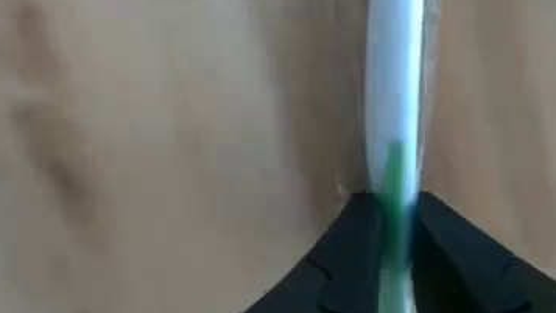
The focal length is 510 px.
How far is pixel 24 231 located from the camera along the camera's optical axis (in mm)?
121

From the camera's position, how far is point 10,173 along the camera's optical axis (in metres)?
0.118

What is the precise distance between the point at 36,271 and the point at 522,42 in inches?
4.56

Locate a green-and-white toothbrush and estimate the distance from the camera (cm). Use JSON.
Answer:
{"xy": [397, 111], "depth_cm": 9.5}

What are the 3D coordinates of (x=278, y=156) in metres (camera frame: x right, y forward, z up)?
(0.000, 0.107, 0.000)

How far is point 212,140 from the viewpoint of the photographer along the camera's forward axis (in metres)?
0.108

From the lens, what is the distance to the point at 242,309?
0.117 metres

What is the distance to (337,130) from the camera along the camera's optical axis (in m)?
0.103

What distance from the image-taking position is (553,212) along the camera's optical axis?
0.327 feet

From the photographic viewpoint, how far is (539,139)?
0.096 m

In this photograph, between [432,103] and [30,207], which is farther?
[30,207]

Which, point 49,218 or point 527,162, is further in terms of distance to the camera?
point 49,218

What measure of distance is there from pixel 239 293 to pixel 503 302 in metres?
0.069

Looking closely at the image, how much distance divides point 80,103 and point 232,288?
51 millimetres

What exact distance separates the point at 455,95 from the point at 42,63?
0.085 m

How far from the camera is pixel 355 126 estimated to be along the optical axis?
10.2 cm

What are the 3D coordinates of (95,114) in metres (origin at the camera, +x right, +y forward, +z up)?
(-0.037, 0.111, 0.009)
